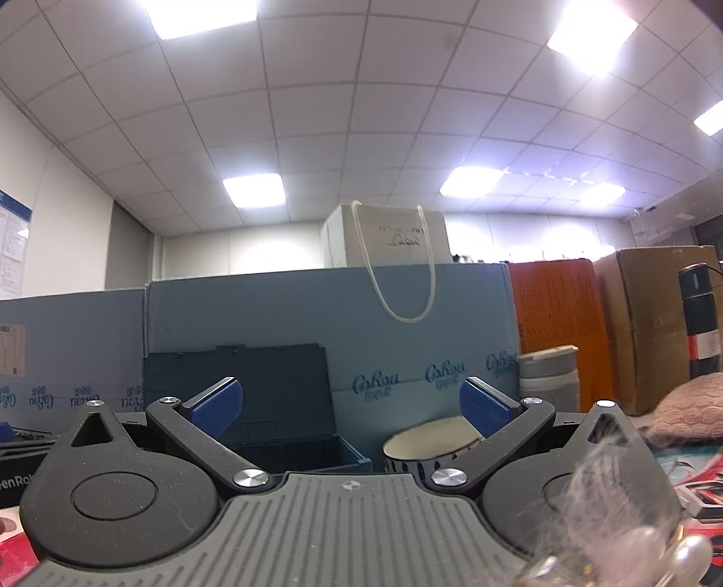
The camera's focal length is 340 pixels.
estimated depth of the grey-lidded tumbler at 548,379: 339mm
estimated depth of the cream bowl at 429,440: 325mm
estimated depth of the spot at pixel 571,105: 2056mm
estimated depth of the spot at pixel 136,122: 1885mm
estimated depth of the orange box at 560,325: 454mm
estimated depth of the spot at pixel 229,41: 1423mm
